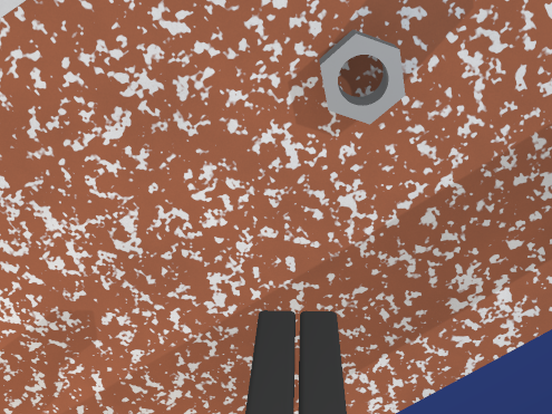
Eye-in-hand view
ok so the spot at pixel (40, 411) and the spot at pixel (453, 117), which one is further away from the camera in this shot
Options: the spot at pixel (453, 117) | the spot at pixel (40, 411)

the spot at pixel (40, 411)

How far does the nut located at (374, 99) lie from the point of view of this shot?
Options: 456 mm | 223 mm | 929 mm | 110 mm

223 mm

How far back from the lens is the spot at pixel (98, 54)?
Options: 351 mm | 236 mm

236 mm

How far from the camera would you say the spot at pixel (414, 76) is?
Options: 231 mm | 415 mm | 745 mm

231 mm

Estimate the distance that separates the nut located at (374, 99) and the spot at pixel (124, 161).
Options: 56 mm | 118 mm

118 mm

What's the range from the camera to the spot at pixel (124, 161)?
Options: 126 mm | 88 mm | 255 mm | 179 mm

255 mm

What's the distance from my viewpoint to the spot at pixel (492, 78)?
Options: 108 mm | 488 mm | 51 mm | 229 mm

229 mm

